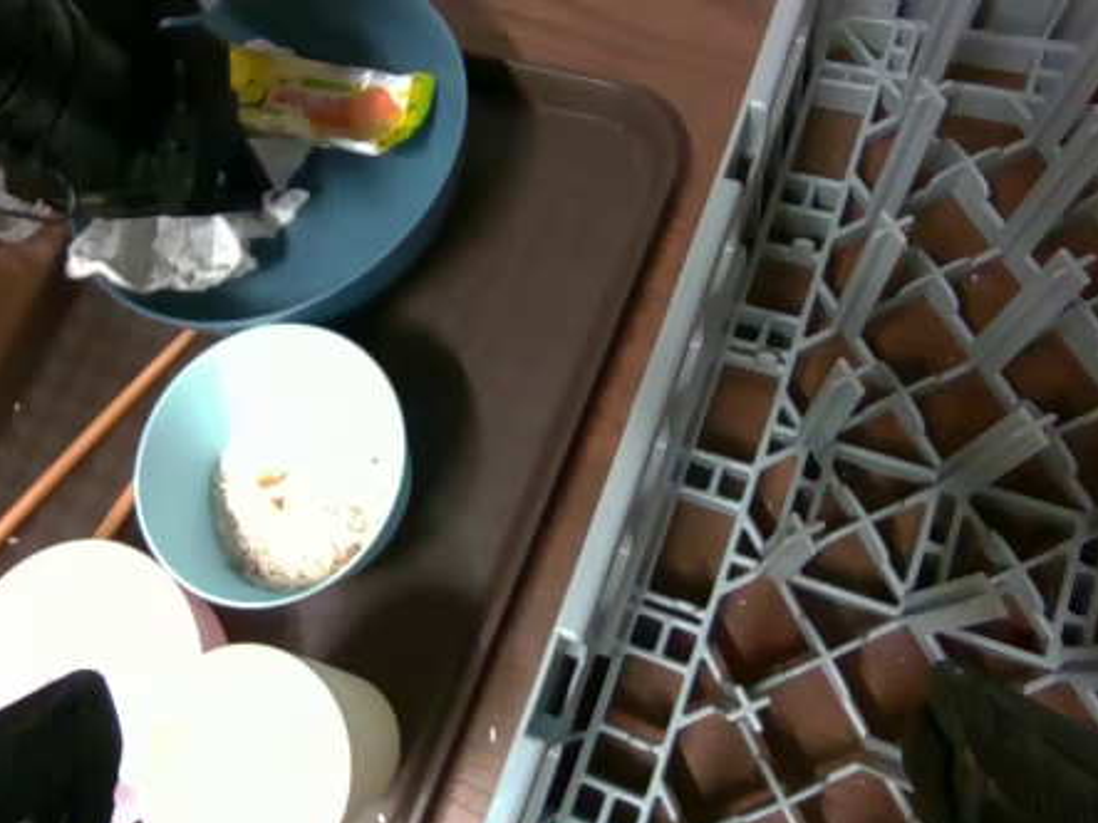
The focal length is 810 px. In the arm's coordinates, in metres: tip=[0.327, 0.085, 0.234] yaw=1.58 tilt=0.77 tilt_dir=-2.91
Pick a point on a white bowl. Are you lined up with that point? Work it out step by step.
White bowl: pixel (87, 608)
Going straight down, the gripper lands at: (626, 715)
Gap right in the picture ~ -0.218 m
Gap up in the picture ~ 0.041 m
Picture right, in the arm's axes = (cos(yaw), sin(yaw)) = (cos(1.58), sin(1.58)) = (-0.009, 1.000)
Picture up, in the arm's axes = (-sin(yaw), cos(yaw)) = (-1.000, -0.009)
Move = gap right * picture right + gap up * picture up = -0.218 * (-0.009, 1.000) + 0.041 * (-1.000, -0.009) = (-0.039, -0.218) m
Target = tip + move = (0.327, 0.085) + (-0.039, -0.218) = (0.288, -0.133) m
Distance to move = sqrt((-0.039)**2 + (-0.218)**2) = 0.221 m
Lined up (within 0.02 m)? 0.221 >= 0.02, so no
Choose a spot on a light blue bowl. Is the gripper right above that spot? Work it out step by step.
Light blue bowl: pixel (286, 387)
Going straight down, the gripper lands at: (626, 715)
Gap right in the picture ~ -0.144 m
Gap up in the picture ~ 0.138 m
Picture right, in the arm's axes = (cos(yaw), sin(yaw)) = (cos(1.58), sin(1.58)) = (-0.009, 1.000)
Picture up, in the arm's axes = (-sin(yaw), cos(yaw)) = (-1.000, -0.009)
Move = gap right * picture right + gap up * picture up = -0.144 * (-0.009, 1.000) + 0.138 * (-1.000, -0.009) = (-0.137, -0.145) m
Target = tip + move = (0.327, 0.085) + (-0.137, -0.145) = (0.190, -0.060) m
Distance to move = sqrt((-0.137)**2 + (-0.145)**2) = 0.199 m
Lined up (within 0.02 m)? 0.199 >= 0.02, so no
